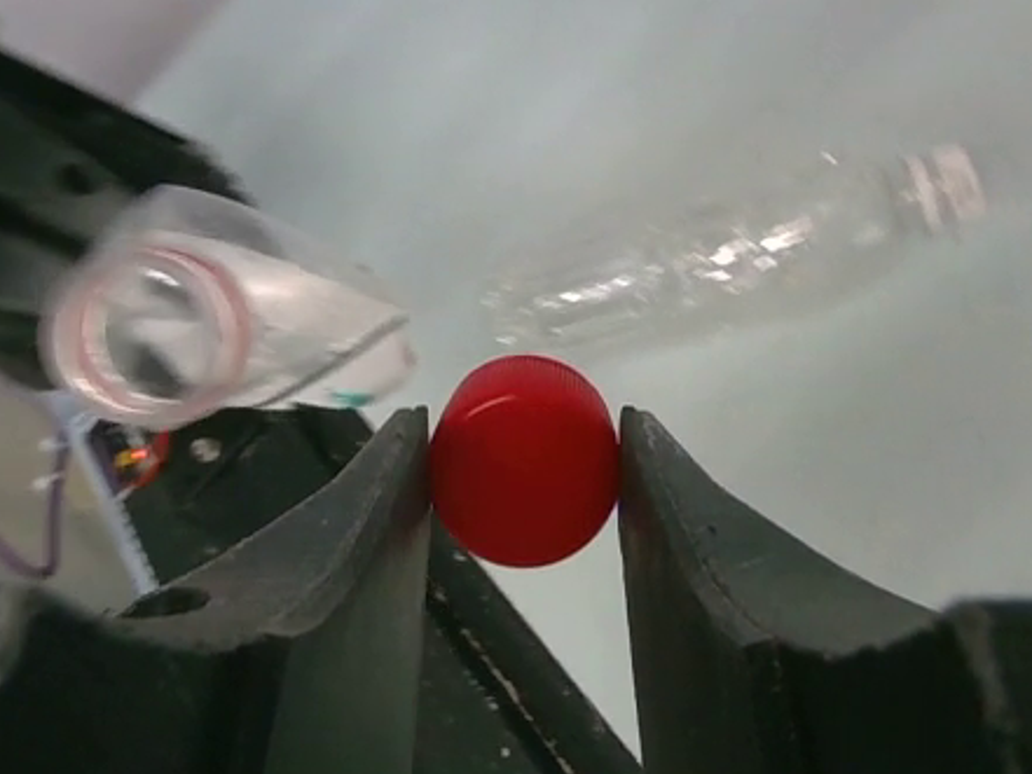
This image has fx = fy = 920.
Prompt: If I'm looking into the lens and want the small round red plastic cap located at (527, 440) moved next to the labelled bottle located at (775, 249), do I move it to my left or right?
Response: left

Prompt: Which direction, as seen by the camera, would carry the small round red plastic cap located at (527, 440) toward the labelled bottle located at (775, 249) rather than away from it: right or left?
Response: right

